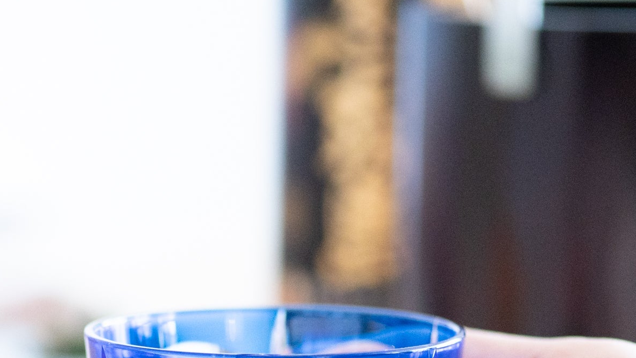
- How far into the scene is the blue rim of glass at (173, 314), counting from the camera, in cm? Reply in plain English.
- From the lens, the blue rim of glass at (173, 314) is about 51.1cm away.
